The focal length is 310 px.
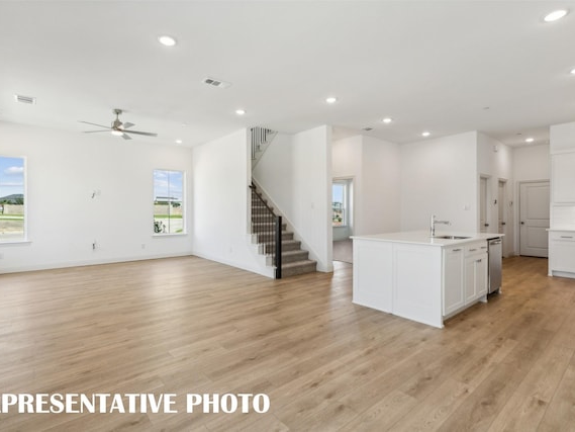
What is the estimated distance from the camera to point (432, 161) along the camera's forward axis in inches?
301

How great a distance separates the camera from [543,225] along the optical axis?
27.4 feet

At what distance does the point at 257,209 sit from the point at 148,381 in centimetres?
542

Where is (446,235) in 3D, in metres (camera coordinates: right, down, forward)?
(2.29, 0.28, 4.48)

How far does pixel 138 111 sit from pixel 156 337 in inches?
159

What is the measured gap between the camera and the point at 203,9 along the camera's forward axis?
2562 mm

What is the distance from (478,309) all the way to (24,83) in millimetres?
6849

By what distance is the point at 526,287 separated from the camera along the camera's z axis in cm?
523

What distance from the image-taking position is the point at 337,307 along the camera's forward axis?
164 inches

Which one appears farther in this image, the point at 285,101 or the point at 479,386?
the point at 285,101

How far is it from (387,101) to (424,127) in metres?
2.14

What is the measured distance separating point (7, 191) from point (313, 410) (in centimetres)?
760

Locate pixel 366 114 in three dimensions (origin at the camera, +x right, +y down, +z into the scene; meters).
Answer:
(1.44, -1.85, 5.63)

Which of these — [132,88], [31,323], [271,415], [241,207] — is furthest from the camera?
[241,207]

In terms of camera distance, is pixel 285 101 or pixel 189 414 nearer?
pixel 189 414

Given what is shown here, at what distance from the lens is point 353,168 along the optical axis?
7507mm

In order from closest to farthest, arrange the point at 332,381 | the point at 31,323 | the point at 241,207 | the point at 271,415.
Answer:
1. the point at 271,415
2. the point at 332,381
3. the point at 31,323
4. the point at 241,207

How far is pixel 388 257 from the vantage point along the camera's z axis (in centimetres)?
393

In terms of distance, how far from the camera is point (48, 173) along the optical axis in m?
6.58

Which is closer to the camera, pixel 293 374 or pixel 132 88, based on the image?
pixel 293 374

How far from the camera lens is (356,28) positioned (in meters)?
2.88

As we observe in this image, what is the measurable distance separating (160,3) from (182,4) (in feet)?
0.59

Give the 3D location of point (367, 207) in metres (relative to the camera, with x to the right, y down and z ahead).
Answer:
(1.91, -0.20, 7.38)
